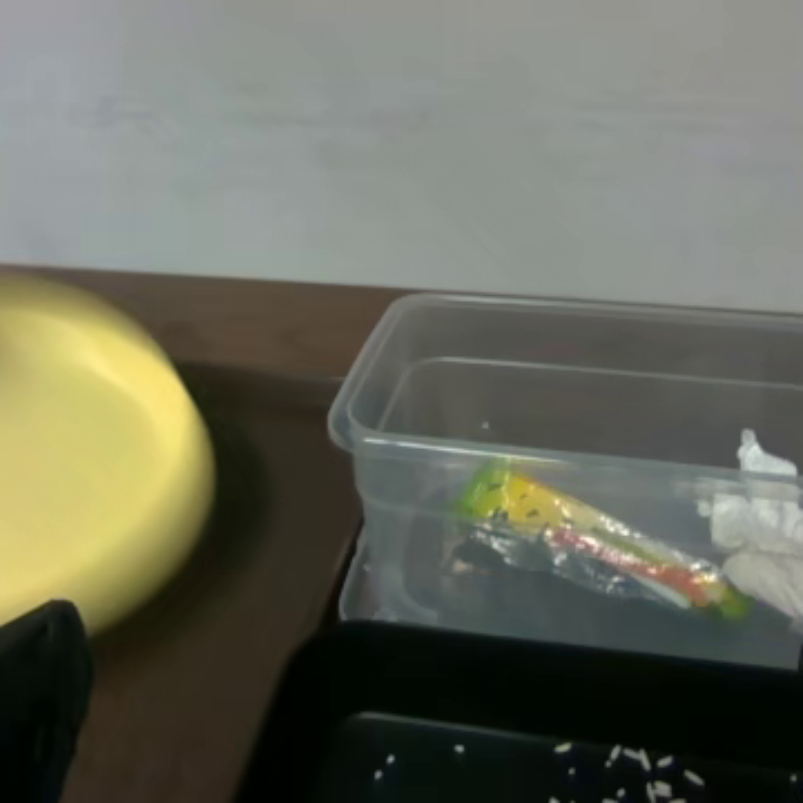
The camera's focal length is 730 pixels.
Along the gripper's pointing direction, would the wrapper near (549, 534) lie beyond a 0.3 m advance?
No
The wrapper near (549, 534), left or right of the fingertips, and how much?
Right by 0.045 m
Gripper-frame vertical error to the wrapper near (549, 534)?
Down by 0.094 m
